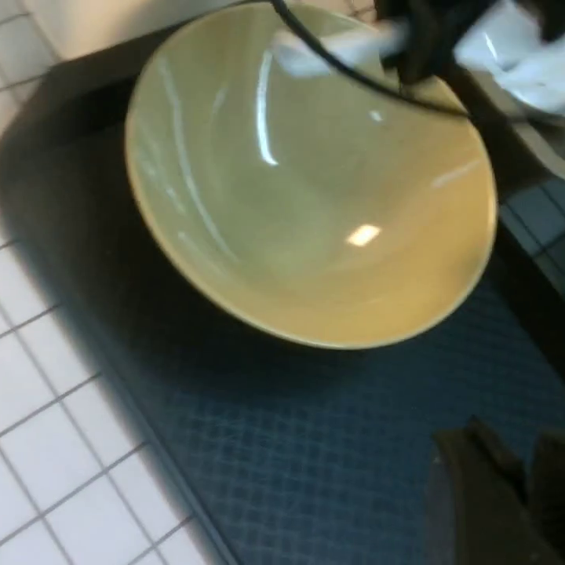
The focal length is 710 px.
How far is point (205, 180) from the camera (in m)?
0.441
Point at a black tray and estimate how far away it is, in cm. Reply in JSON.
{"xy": [322, 439], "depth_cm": 42.1}
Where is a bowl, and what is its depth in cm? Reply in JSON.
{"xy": [307, 204], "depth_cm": 46.2}
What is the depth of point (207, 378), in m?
0.415
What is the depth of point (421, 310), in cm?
38.0
